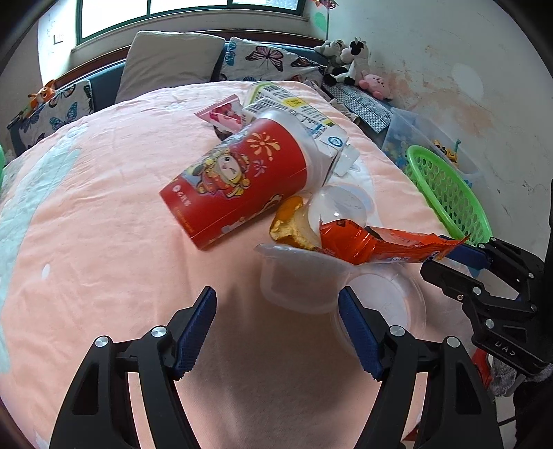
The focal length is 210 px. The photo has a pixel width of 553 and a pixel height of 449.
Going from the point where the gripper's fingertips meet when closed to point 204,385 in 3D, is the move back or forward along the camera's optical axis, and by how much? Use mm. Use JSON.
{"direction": "back", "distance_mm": 18}

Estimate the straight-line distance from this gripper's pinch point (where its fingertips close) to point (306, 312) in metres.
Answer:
0.042

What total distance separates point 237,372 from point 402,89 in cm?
137.1

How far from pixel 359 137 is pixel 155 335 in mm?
384

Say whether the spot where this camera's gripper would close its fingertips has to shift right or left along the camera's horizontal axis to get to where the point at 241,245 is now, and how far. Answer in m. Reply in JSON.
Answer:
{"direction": "left", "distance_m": 0.029}

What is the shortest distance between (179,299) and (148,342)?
0.277ft

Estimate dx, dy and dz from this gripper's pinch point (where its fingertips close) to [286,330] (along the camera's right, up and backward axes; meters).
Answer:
(0.008, -0.035, -0.015)

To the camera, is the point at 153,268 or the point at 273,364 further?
the point at 153,268

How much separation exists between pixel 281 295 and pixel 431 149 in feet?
2.667

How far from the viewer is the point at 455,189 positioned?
37.1 centimetres

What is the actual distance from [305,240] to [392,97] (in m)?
1.279

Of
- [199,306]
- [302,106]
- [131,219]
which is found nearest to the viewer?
[199,306]

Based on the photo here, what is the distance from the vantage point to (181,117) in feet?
0.959

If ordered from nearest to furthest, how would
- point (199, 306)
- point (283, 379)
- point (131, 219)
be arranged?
1. point (199, 306)
2. point (283, 379)
3. point (131, 219)

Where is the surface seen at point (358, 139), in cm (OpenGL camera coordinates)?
(14.3, 16.4, -32.1)

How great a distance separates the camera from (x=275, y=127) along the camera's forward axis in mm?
151

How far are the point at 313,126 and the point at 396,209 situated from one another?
14.6 cm

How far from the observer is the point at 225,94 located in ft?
1.193

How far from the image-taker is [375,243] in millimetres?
131

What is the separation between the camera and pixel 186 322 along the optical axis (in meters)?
0.082

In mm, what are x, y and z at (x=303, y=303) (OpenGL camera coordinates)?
(21, -50, -150)

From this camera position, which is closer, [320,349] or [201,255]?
[320,349]

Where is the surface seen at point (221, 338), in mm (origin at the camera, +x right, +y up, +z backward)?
(-39, -73, -135)

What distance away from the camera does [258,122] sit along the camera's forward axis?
0.511ft

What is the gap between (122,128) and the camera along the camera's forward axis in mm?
266

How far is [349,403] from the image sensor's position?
11.6 cm

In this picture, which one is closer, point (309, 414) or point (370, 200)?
point (309, 414)
